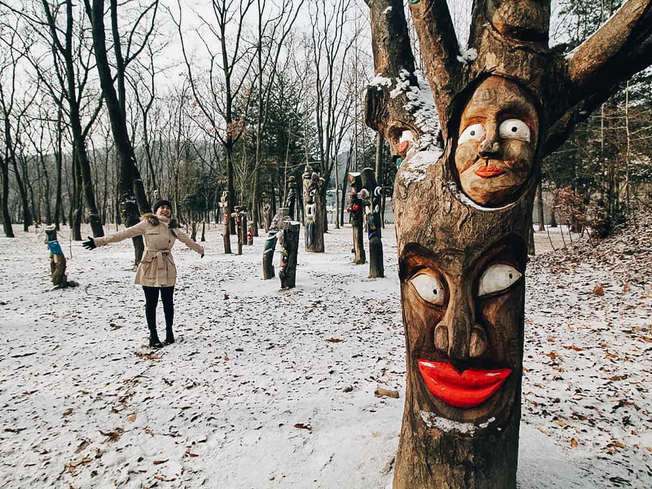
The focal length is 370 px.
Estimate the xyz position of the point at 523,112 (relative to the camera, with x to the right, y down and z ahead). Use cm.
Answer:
(98, -66, 187)

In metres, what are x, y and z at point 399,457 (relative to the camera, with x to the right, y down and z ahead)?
(0.45, 1.30, 2.29)

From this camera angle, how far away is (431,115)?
7.27 feet

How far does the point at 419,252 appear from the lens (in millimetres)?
2008

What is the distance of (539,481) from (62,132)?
90.1ft

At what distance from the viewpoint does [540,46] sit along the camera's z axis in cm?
190

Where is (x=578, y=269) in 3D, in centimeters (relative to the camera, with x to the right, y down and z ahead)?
(639, 64, 954)

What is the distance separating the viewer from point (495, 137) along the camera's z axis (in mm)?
1836

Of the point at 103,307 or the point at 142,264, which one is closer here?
the point at 142,264

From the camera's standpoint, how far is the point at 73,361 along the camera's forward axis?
15.2 ft

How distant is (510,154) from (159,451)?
3286mm

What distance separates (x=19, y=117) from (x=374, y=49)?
2711 centimetres

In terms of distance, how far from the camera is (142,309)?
692 centimetres

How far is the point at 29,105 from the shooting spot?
21.2 m

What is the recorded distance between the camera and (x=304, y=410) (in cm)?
355

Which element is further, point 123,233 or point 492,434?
point 123,233

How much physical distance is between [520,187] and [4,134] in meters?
27.8

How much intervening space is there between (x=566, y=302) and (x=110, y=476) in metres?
7.36

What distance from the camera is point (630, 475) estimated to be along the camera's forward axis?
2677 millimetres

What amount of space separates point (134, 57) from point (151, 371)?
11514mm

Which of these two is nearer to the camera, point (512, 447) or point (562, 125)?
point (512, 447)

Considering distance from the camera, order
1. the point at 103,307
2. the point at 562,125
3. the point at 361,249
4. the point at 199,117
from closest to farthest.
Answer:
the point at 562,125 → the point at 103,307 → the point at 361,249 → the point at 199,117

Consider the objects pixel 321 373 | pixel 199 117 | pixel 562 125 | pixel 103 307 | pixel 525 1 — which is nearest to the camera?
pixel 525 1
